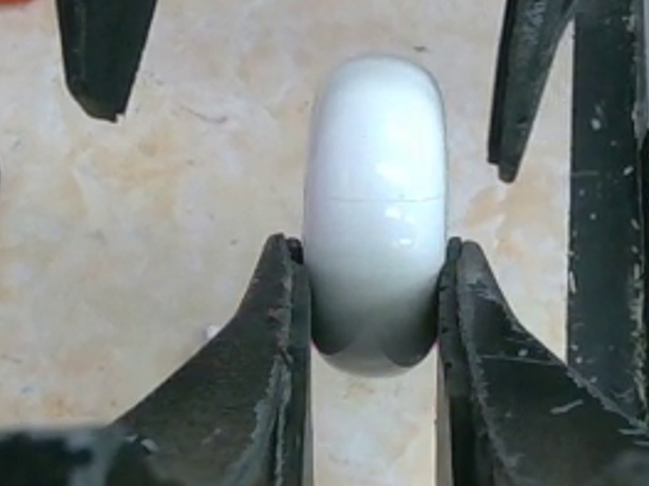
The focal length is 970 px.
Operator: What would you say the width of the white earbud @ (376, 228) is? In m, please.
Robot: about 0.019 meters
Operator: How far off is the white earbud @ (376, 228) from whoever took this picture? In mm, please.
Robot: about 125 millimeters
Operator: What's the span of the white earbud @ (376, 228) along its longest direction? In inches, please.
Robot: about 1.7 inches
